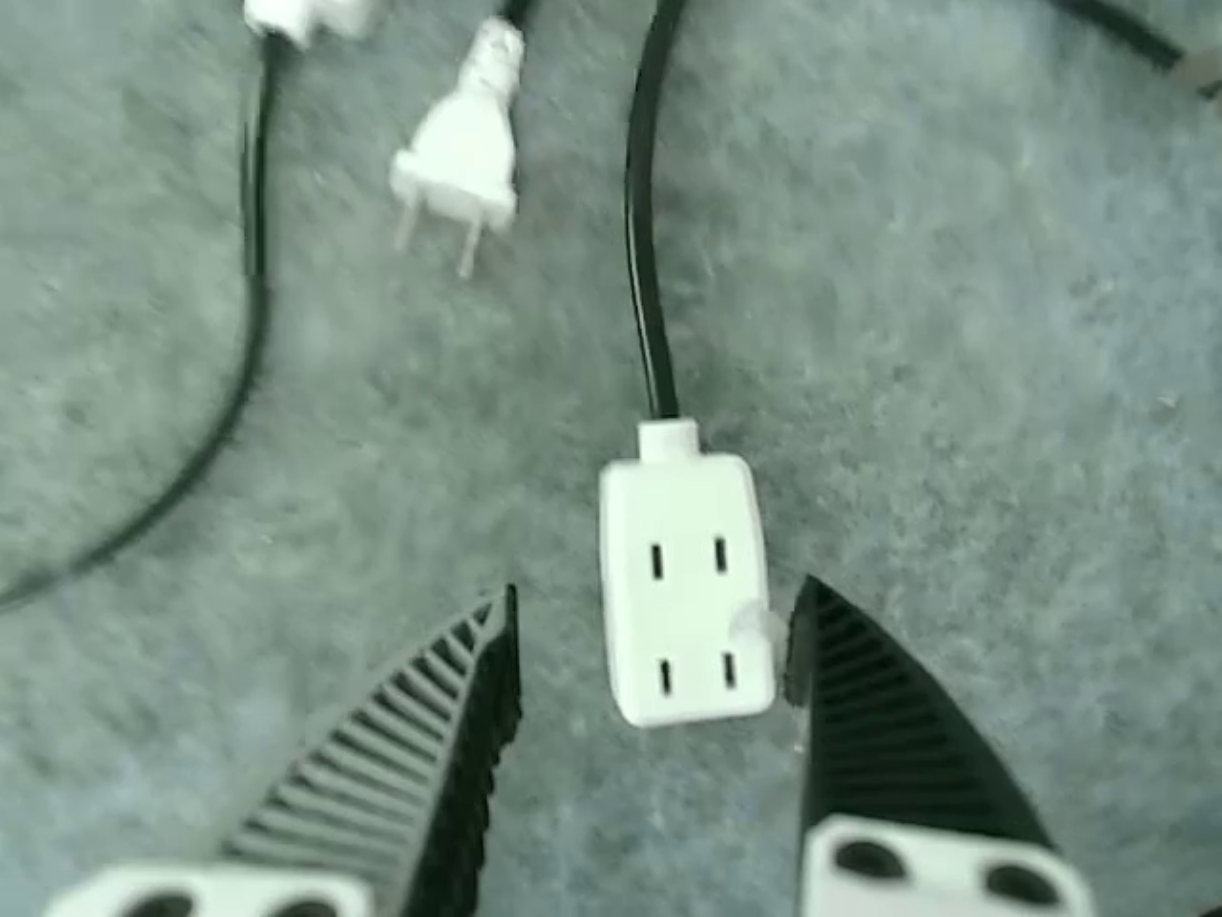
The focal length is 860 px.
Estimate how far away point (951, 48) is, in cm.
18.9
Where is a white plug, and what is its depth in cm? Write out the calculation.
Location: (684, 568)
Opposite edges: (670, 421), (696, 720)
Size in pixels = sqrt((696 - 670)**2 + (720 - 421)**2) = 300 px
Physical size ~ 5.6 cm
Depth = focal length * physical size / size in pixels = 860 * 5.6 / 300 = 16.1 cm
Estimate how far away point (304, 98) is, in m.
0.171
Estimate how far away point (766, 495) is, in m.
0.182
